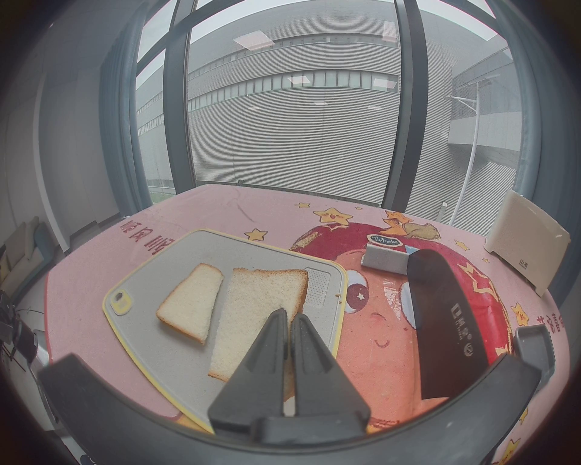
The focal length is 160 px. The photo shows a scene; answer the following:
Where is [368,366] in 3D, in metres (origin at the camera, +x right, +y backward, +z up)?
(0.063, -0.094, -0.105)

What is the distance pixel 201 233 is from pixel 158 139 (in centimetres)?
164.9

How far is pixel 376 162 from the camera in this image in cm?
66.6

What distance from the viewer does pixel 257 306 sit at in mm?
93

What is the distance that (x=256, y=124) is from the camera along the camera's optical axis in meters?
0.783

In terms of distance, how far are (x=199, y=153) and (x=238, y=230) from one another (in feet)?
3.814

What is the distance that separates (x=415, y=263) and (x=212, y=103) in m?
1.289

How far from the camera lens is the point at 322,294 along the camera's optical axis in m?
0.155

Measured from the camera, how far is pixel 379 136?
1.980ft

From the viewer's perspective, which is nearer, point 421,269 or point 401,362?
point 401,362

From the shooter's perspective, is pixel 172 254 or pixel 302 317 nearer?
pixel 302 317

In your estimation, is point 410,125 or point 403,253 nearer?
point 403,253

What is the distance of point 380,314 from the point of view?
13.4 cm

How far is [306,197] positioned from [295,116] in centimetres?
57.3

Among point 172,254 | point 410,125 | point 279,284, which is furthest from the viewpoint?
point 410,125

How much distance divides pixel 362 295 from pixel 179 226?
0.326 m

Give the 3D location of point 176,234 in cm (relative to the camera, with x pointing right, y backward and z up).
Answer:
(-20.4, -24.9, -0.2)

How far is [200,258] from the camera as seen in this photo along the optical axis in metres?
0.194

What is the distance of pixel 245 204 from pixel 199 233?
0.477 ft

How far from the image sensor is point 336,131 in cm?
66.8

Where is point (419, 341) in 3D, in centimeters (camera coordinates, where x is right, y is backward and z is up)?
(11.9, -10.0, -9.9)

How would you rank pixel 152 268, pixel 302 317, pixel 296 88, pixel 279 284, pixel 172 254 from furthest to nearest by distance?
pixel 296 88 > pixel 172 254 > pixel 152 268 > pixel 279 284 > pixel 302 317

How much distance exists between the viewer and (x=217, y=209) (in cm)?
34.5
